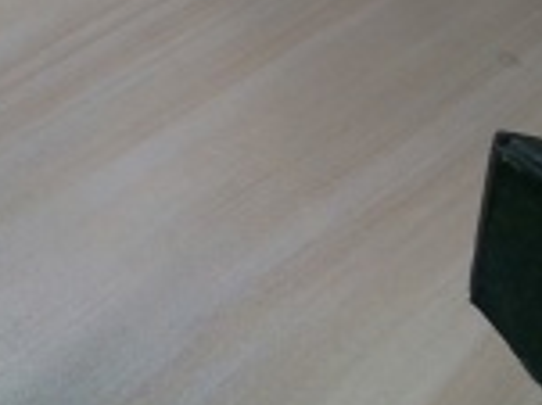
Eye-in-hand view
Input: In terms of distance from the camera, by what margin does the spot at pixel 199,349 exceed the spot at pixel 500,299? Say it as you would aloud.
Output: Six centimetres
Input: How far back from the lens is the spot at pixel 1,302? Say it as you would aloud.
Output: Fifteen centimetres
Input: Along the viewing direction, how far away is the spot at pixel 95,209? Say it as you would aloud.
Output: Seventeen centimetres
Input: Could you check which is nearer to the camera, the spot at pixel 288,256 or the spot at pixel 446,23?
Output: The spot at pixel 288,256
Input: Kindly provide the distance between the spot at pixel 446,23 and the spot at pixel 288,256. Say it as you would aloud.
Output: Ten centimetres
